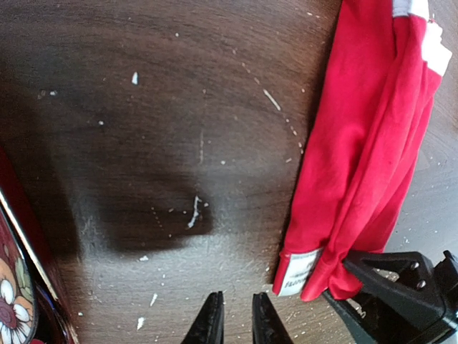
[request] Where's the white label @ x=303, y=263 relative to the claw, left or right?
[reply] Right.
